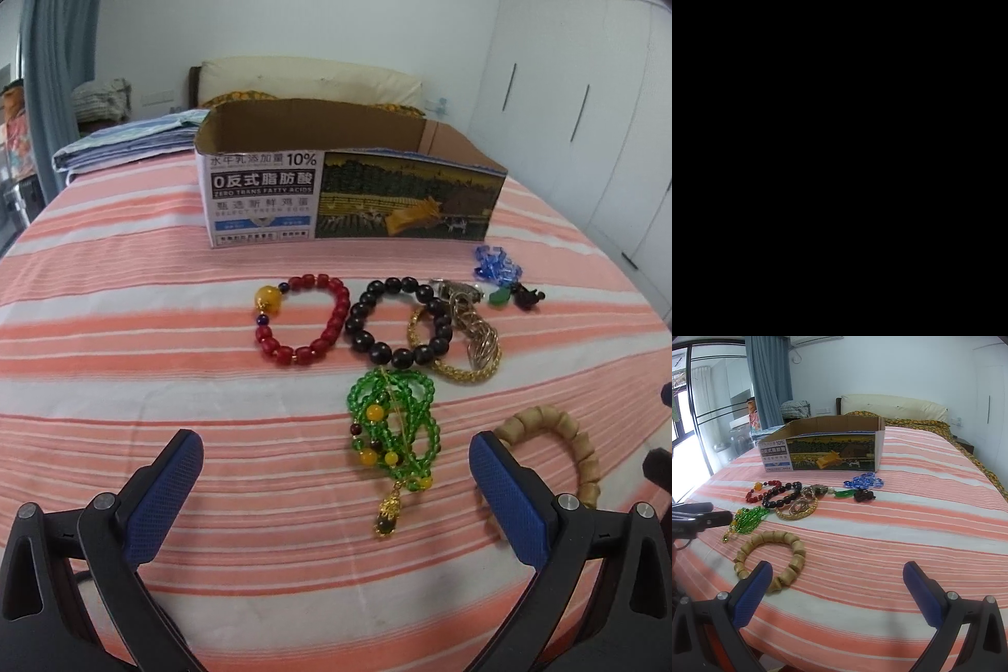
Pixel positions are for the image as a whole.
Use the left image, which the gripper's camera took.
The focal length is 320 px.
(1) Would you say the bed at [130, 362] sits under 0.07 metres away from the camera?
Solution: no
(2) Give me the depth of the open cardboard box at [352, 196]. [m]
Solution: 0.238
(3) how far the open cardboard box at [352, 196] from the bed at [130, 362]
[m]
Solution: 0.200
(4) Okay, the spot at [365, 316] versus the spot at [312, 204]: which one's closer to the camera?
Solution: spot at [365, 316]
